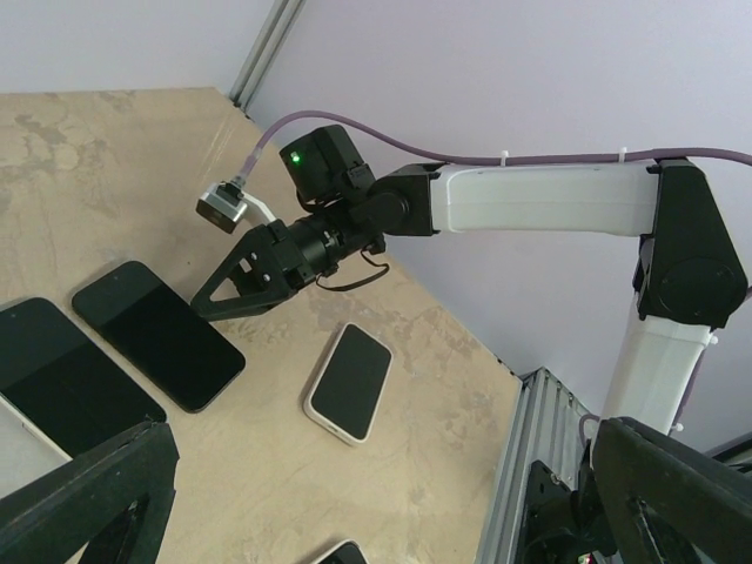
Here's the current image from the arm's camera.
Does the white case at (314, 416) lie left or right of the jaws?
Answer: Left, as far as I can tell.
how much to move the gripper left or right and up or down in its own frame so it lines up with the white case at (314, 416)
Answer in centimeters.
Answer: To center the white case at (314, 416) on the tool axis, the gripper moves 6.7 cm to the left and 24.3 cm down.
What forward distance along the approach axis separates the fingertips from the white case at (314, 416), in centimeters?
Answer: The white case at (314, 416) is 28.1 cm ahead.
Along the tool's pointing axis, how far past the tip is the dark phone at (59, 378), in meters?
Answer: 0.200 m in the pointing direction.
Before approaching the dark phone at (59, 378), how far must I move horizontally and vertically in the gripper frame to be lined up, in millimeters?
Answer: Shift 239 mm to the left and 138 mm down.
